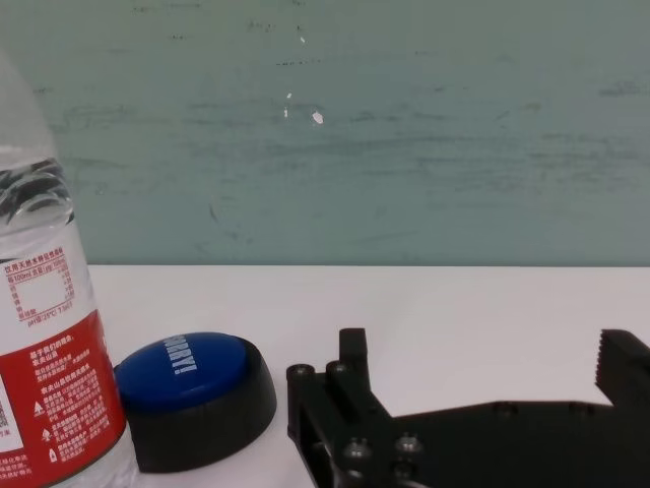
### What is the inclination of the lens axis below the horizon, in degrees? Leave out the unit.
19

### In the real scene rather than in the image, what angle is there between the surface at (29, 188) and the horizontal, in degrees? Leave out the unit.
84

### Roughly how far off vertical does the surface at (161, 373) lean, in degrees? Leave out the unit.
78

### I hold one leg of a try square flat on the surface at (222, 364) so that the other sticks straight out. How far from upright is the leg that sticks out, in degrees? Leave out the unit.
16

